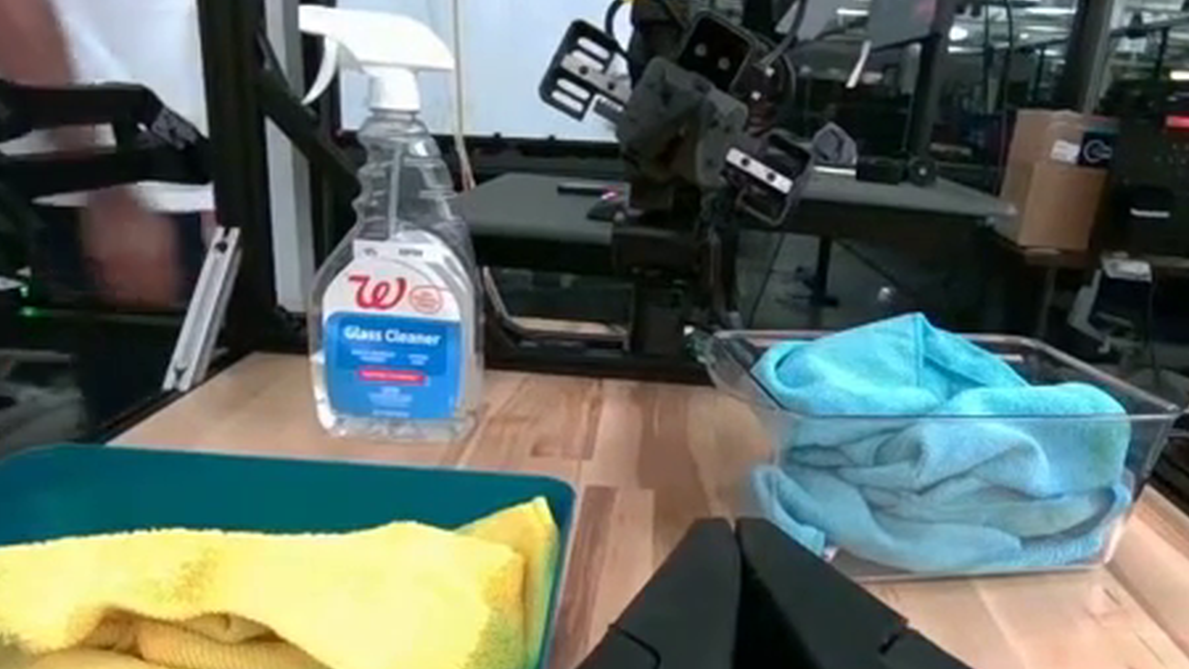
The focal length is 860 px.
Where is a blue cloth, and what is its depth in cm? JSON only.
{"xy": [952, 464], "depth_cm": 44.7}
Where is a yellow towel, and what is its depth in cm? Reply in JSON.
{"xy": [165, 630], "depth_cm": 26.6}
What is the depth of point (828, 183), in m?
1.185
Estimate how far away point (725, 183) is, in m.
0.585
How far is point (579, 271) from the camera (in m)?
1.172
